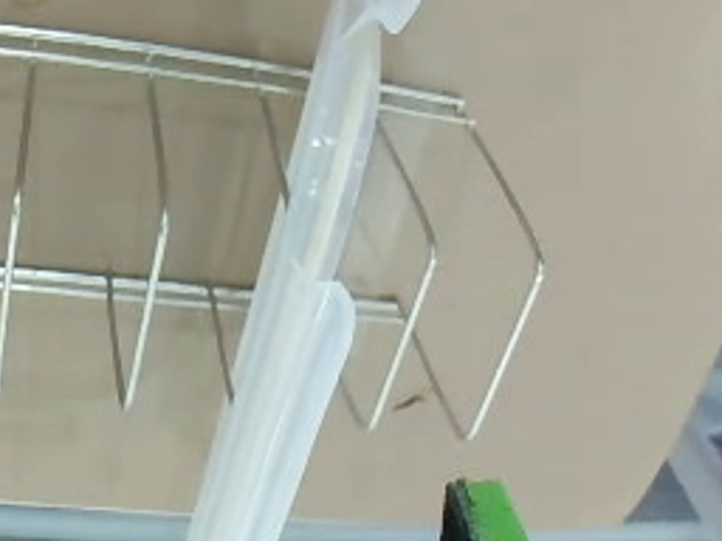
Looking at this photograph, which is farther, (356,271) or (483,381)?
(483,381)

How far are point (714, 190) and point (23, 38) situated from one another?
27.6 cm

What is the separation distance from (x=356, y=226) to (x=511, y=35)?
90 millimetres

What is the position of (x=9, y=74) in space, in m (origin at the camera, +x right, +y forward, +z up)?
(-0.114, 0.320, 0.066)

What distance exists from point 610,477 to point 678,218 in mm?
142

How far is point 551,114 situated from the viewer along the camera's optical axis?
0.375m

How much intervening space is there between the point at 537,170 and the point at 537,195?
0.036 feet

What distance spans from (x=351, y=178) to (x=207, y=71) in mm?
153

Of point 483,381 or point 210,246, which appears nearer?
point 210,246

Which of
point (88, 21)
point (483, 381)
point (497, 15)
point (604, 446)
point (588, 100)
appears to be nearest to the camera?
point (88, 21)

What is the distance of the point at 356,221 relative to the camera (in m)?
0.379

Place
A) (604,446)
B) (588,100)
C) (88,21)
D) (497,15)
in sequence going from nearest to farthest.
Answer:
(88,21) → (497,15) → (588,100) → (604,446)

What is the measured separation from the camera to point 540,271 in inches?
15.66

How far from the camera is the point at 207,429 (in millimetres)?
414

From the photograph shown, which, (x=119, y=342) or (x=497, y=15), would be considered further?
(x=119, y=342)

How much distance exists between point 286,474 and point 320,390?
0.024 meters

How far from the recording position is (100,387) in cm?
39.3

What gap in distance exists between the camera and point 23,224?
0.348m

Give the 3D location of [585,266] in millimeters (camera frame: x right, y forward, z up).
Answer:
(92, 415, 2)

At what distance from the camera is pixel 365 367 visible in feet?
1.364

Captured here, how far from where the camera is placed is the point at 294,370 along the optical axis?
8.26 inches

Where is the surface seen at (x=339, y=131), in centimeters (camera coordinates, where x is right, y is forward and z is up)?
(-0.4, 19.7, 2.7)

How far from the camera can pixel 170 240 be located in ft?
1.194
